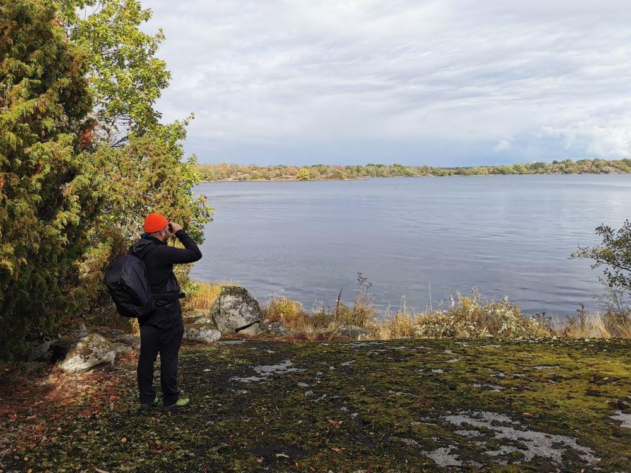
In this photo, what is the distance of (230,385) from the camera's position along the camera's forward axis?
6.53m

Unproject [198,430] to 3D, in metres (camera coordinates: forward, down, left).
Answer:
(5.11, 2.04, 1.23)

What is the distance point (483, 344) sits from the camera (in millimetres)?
8586

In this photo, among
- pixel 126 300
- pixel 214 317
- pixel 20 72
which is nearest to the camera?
pixel 126 300

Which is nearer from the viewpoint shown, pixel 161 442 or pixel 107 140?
pixel 161 442

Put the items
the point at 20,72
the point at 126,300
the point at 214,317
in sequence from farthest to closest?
the point at 214,317 → the point at 20,72 → the point at 126,300

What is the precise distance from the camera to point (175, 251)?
578cm

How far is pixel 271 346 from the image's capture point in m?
8.94

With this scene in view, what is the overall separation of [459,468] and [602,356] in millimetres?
4577

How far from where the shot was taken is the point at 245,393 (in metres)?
6.20

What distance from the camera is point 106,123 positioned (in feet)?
47.3

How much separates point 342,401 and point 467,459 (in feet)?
6.01

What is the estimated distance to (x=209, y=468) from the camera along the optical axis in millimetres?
4320

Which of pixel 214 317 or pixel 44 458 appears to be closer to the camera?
pixel 44 458

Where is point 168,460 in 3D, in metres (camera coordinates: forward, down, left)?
(4.47, 2.07, 1.36)

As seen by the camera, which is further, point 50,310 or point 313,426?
point 50,310

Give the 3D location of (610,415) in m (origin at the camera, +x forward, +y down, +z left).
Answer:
(5.09, 1.88, -3.10)

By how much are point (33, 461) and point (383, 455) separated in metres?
3.22

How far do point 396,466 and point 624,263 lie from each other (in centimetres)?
1275

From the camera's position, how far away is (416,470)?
413 cm

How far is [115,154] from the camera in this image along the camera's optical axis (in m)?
12.0

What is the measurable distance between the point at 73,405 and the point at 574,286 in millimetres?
28698

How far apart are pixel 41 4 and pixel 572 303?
24761 mm
